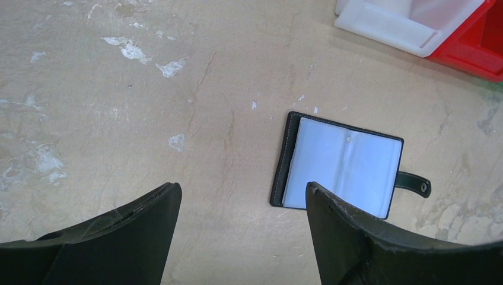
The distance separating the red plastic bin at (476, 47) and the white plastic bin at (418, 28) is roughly 7.6 centimeters.
